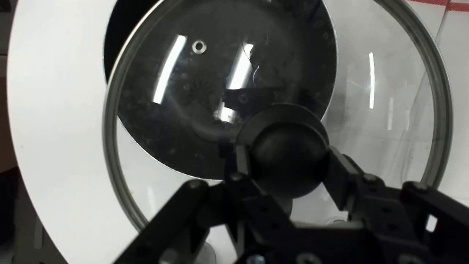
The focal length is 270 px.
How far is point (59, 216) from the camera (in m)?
0.492
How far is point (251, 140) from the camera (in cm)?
15.5
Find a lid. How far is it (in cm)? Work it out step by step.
Location: (220, 59)
Edge pixels: (104, 121), (445, 72)
Span in the image = √((445 - 104)² + (121 - 72)²) = 345 px
Actual span ≈ 24.5 cm
Distance from the camera = focal length × actual span / span in the image = 270 × 24.5 / 345 = 19.2 cm
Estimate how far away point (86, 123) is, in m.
0.438
